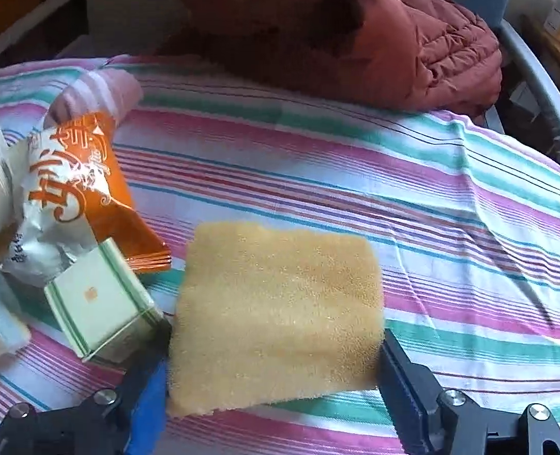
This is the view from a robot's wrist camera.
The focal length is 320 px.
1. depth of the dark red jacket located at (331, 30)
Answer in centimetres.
16.3 cm
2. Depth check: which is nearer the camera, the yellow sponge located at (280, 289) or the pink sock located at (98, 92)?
the yellow sponge
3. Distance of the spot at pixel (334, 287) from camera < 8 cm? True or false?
false
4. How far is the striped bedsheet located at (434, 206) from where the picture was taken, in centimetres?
19.2 cm
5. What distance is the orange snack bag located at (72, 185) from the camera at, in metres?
0.123 m
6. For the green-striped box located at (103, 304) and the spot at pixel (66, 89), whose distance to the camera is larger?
the spot at pixel (66, 89)
